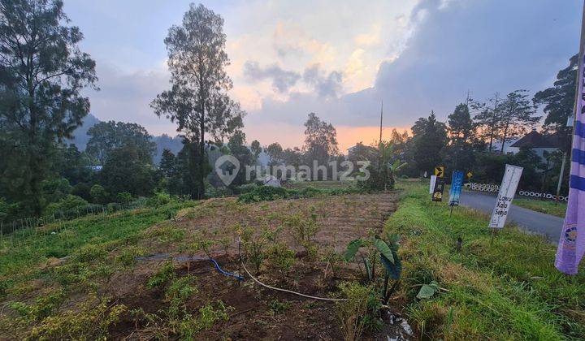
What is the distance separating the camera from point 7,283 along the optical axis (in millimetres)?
4590

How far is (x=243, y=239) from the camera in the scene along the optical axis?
434 cm

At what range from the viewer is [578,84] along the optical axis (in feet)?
12.1

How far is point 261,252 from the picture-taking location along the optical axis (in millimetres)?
4199

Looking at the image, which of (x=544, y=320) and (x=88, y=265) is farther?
(x=88, y=265)

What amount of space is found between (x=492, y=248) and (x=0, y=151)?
18.3 meters

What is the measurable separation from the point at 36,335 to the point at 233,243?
153 inches

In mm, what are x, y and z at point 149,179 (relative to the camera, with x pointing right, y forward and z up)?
(-13349, 23016, -794)

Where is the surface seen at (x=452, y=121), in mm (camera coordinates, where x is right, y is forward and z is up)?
(18423, 28531, 5672)

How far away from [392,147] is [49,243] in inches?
778

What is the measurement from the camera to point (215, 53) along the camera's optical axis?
1756 cm

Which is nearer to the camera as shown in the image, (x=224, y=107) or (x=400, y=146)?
(x=224, y=107)

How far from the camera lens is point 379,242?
2988mm

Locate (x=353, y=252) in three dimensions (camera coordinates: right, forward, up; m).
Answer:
(0.80, 3.24, -1.07)

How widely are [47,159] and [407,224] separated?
54.3ft

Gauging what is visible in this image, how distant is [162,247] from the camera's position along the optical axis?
6238mm

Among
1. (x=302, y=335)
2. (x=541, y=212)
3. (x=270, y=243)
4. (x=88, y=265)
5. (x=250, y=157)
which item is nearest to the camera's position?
(x=302, y=335)

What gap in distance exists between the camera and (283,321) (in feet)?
9.50

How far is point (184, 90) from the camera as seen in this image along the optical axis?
1706 centimetres

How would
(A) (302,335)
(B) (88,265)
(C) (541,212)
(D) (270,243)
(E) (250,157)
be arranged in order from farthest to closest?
(E) (250,157)
(C) (541,212)
(D) (270,243)
(B) (88,265)
(A) (302,335)

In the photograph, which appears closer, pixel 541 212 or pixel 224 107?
pixel 541 212

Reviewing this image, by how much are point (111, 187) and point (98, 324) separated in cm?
2379

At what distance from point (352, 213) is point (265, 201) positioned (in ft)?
22.5
